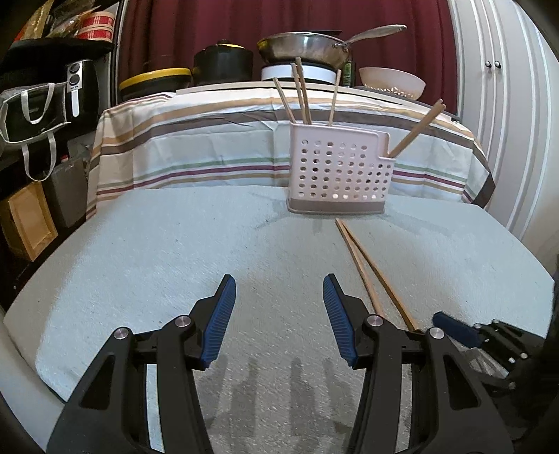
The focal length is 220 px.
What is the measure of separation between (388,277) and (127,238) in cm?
37.9

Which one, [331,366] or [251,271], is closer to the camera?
[331,366]

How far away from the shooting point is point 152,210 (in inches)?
14.47

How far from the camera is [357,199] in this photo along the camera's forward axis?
1.179ft

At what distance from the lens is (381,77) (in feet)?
1.596

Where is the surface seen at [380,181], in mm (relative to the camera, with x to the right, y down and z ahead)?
(177, -80, 348)

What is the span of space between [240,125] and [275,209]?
268mm

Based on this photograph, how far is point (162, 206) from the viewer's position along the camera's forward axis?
0.384 metres

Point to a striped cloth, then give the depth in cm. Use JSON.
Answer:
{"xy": [209, 140], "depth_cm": 51.2}

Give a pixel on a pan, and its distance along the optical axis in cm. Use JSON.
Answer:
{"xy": [304, 52], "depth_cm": 48.2}

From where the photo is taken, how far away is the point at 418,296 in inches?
7.94

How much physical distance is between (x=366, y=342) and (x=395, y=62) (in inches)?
49.27

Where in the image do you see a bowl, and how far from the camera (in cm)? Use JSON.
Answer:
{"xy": [392, 82], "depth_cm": 47.6}

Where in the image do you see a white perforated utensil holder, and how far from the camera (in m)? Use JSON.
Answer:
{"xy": [338, 175], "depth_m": 0.335}

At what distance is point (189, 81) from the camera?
633mm

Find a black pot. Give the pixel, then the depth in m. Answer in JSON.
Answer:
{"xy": [223, 66], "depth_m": 0.550}

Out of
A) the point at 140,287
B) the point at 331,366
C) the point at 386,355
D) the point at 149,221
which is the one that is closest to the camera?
the point at 386,355

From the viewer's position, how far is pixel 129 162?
0.548 metres

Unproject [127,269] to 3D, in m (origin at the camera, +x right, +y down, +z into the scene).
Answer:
(-0.196, 0.055, 0.226)

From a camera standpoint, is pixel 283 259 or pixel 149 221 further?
pixel 149 221

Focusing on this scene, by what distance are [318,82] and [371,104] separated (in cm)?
19.6

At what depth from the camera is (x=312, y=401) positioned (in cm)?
11.9
